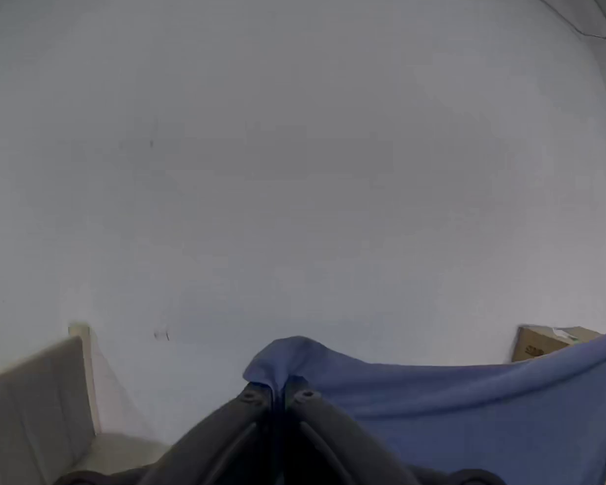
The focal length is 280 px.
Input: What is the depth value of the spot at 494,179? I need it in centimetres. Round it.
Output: 83 cm
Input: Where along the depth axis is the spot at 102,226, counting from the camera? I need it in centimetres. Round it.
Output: 69 cm
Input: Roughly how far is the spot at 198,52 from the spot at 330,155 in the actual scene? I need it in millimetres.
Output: 546 mm
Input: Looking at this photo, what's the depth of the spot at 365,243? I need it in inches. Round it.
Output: 30 in
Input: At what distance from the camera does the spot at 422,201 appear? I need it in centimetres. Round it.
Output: 79 cm
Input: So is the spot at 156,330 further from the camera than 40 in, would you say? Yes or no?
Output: No
